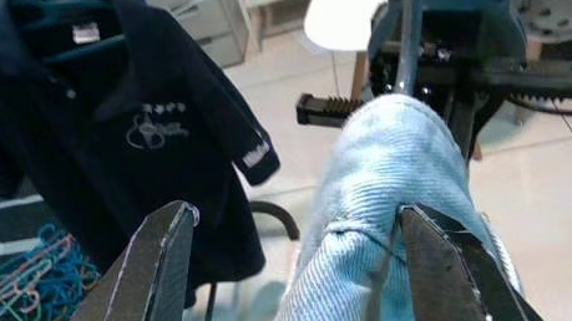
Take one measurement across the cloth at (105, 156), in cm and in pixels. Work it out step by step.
Physical span: about 33.4 cm
Opposite edges: (61, 222), (188, 36)
Span in pixels = sqrt((188 - 61)^2 + (222 - 36)^2) = 225 px
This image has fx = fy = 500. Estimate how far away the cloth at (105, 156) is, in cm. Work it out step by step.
Depth = focal length * physical span / span in pixels = 500 * 33.4 / 225 = 74.2 cm
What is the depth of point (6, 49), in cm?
62.4
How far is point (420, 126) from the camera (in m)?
0.124
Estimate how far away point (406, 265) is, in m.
0.105
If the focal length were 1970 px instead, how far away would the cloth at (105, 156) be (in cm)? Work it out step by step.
Depth = focal length * physical span / span in pixels = 1970 * 33.4 / 225 = 292.4 cm
